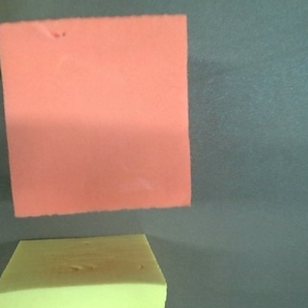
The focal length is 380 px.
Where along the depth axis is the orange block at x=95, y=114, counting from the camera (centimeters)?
11.8 cm
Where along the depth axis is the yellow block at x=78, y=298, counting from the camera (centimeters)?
12.8 cm
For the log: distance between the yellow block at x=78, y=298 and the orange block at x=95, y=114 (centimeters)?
6.2 cm
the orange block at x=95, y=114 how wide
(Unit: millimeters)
58 mm
